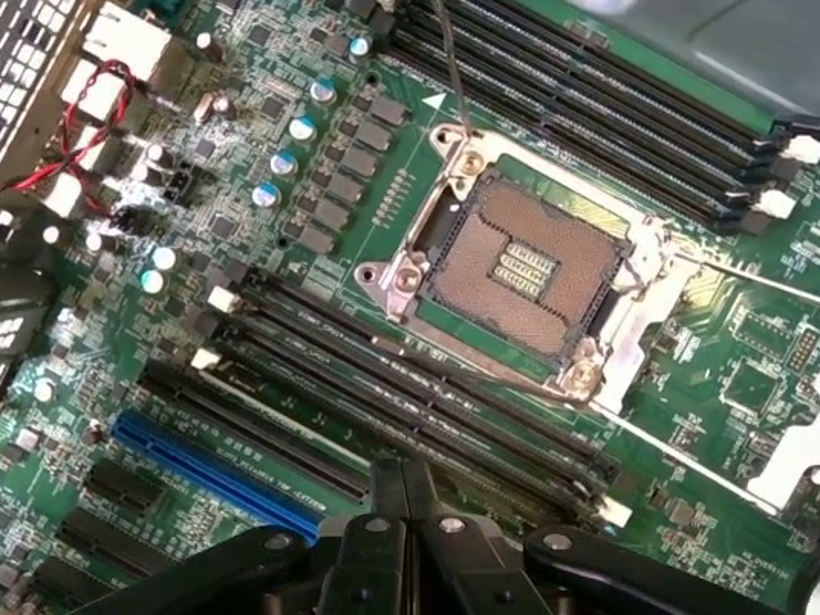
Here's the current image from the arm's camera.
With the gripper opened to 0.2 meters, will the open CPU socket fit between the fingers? Yes
